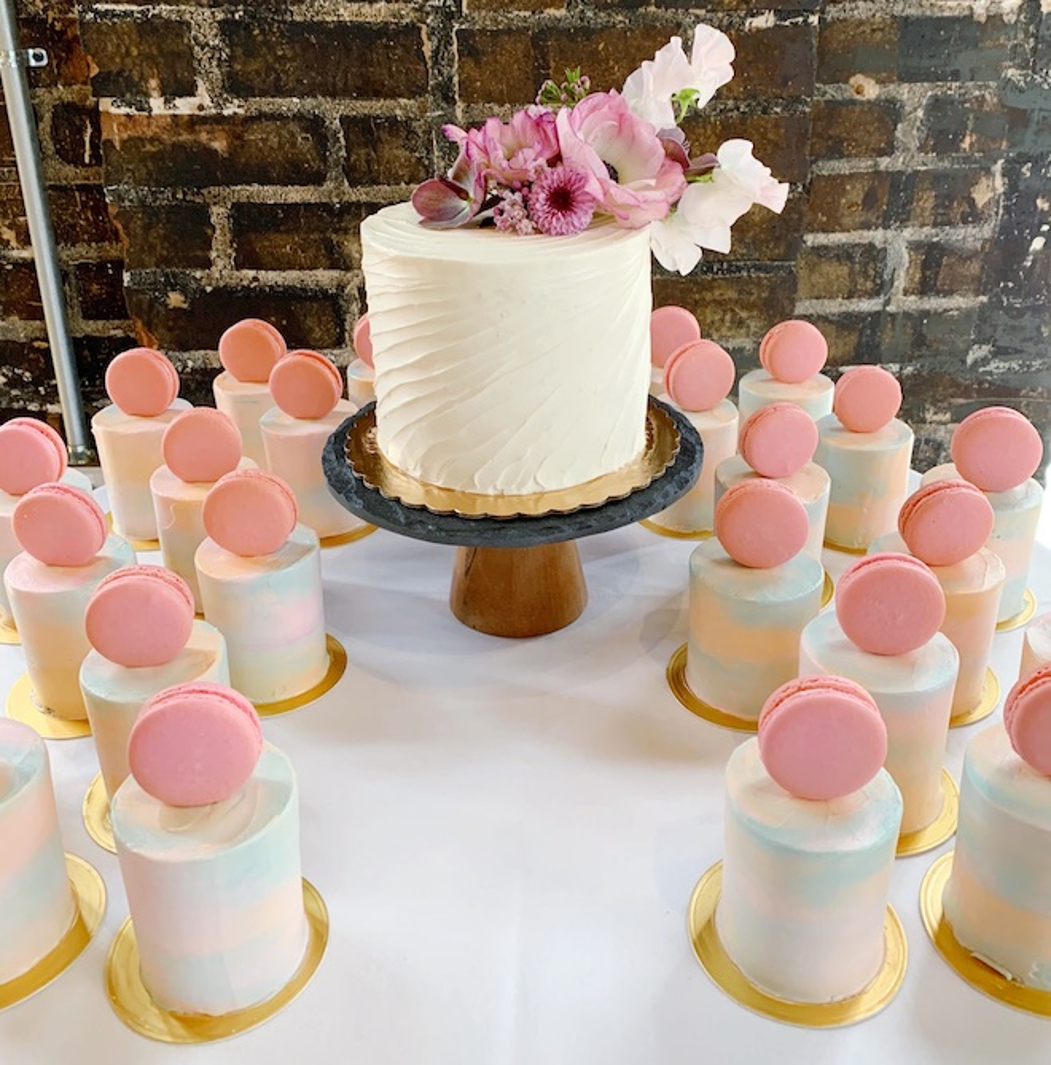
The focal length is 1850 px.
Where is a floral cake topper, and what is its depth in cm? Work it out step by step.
Location: (610, 161)
Opposite edges: (413, 193), (750, 145)
Size in pixels = sqrt((750 - 413)^2 + (193 - 145)^2) = 340 px
Physical size: about 16.7 cm
Depth = focal length * physical size / size in pixels = 1850 * 16.7 / 340 = 90.9 cm
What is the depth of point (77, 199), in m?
1.231
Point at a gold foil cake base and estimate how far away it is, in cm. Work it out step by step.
Location: (510, 505)
Opposite edges: (357, 476), (672, 460)
Size in pixels = sqrt((672 - 357)^2 + (476 - 460)^2) = 315 px
Physical size: about 15.7 cm
Depth = focal length * physical size / size in pixels = 1850 * 15.7 / 315 = 92.2 cm
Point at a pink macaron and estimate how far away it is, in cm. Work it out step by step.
Location: (195, 744)
Opposite edges: (131, 771), (258, 717)
Size in pixels = sqrt((258 - 131)^2 + (771 - 717)^2) = 138 px
Physical size: about 5.4 cm
Depth = focal length * physical size / size in pixels = 1850 * 5.4 / 138 = 72.4 cm
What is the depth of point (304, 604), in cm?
90.3
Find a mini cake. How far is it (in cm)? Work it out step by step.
Location: (210, 852)
Opposite edges: (195, 686), (226, 1011)
Size in pixels = sqrt((226 - 195)^2 + (1011 - 686)^2) = 326 px
Physical size: about 12.8 cm
Depth = focal length * physical size / size in pixels = 1850 * 12.8 / 326 = 72.6 cm
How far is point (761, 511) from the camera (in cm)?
87.4
